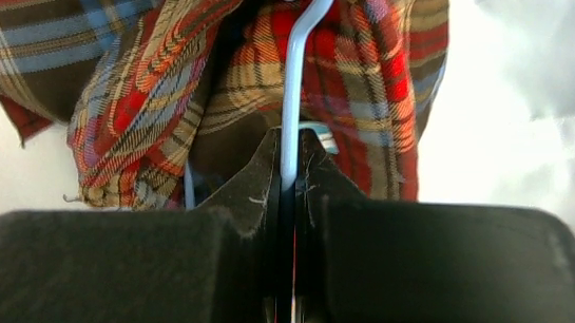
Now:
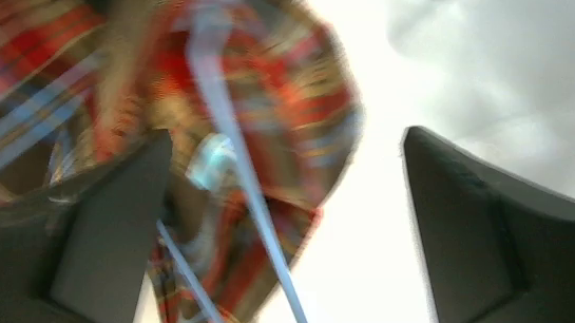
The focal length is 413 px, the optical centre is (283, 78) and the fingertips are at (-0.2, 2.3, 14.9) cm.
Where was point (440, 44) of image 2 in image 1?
[544, 8]
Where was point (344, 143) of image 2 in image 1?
[430, 96]
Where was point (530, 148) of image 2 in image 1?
out of view
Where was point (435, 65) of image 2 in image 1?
[534, 31]
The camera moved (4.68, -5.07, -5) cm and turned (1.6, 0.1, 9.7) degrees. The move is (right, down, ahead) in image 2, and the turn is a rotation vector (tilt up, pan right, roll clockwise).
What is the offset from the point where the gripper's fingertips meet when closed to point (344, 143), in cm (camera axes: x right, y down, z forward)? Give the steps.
Same point in image 1: (430, 96)
Lens distortion: small
Corrected for the turn = (430, 96) rotated by (-1.6, -0.1, -9.7) degrees = (431, 83)
Parallax in x = 431 - 344 = 87 px
Pixels from centre = 431 - 283 = 148 px
Depth = (focal length × move right - pixels from centre × move ahead) / parallax = (413 × 4.68 - 148 × (-5)) / 87 = (1932.84 - (-740)) / 87 = 2672.84 / 87 = 30.7 cm
Right of the camera = (x - centre x) × depth / focal length = (344 - 283) × 30.7 / 413 = 4.5 cm
Down from the camera = (y - centre y) × depth / focal length = (143 - 78) × 30.7 / 413 = 4.8 cm
Offset = (right, down, depth) - fingertips = (4.5, 4.8, 30.7) - (-0.2, 2.3, 14.9) = (4.7, 2.5, 15.8) cm
Would the fingertips close on that exact spot? no
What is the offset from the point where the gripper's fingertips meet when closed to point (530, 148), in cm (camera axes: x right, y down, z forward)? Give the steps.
Same point in image 1: out of view, so can't triangulate
Depth ≈ 27.9 cm
Right of the camera ≈ 17.0 cm
Down from the camera ≈ 4.8 cm
Offset = (right, down, depth) - fingertips = (17.0, 4.8, 27.9) - (-0.2, 2.3, 14.9) = (17.2, 2.5, 13.0) cm
Would the fingertips close on that exact spot? no
